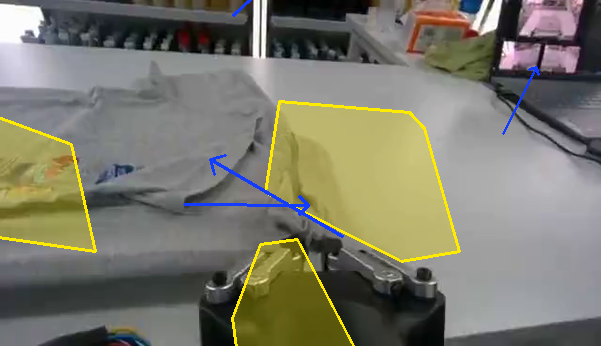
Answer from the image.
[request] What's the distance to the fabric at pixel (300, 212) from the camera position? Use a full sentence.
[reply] From the viewpoint of this photo, the fabric at pixel (300, 212) is 28.6 cm away.
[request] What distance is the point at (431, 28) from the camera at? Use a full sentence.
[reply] Relative to the camera, the point at (431, 28) sits at a depth of 79.3 cm.
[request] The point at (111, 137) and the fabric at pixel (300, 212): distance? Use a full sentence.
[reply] The real-world distance between the point at (111, 137) and the fabric at pixel (300, 212) is approximately 25.1 cm.
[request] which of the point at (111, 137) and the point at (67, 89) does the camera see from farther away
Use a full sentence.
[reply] Of the point at (111, 137) and the point at (67, 89), the more remote from the camera is the point at (67, 89).
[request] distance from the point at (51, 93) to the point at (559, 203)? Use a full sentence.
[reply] The point at (51, 93) and the point at (559, 203) sit about 67.3 cm from each other.
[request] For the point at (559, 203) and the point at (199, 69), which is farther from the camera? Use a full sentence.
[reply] In this photo, of the point at (559, 203) and the point at (199, 69), the more distant one is the point at (199, 69).
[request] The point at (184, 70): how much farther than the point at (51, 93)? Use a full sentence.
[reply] The additional distance from the camera to the point at (184, 70), beyond the point at (51, 93), is 12.1 cm.
